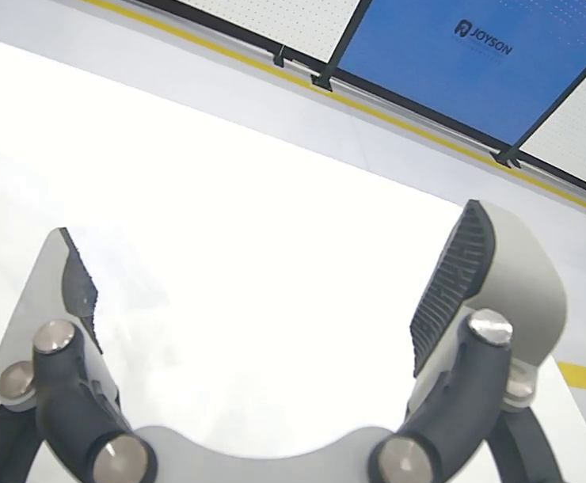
What distance separates point x=304, y=227 from point x=119, y=66? Report lengths in mm. Roughly is fine. Answer in JSON. Answer: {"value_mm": 1537}
At what distance from the camera does point x=405, y=347 appear? Report lengths in mm. Roughly is fine. Answer in JSON. Answer: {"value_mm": 262}
what is distance of point x=304, y=227 to the camera
Report lengths in mm. Roughly is fine. Answer in JSON. Answer: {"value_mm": 290}
Is point x=194, y=192 nearer to the camera than point x=119, y=66, or the other way round? Answer in JSON. Answer: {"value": "point x=194, y=192"}
Say whether point x=213, y=13 is located less than 3200 mm from the camera that shot this. Answer in JSON. Answer: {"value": true}
How far from the camera would you say point x=498, y=322 is? Report lengths in mm. Roughly is fine. Answer in JSON. Answer: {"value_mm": 79}
Give an estimate of the distance between point x=405, y=347 and point x=498, y=322. Report lengths in mm. Roughly is fine. Answer in JSON. Answer: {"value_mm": 194}
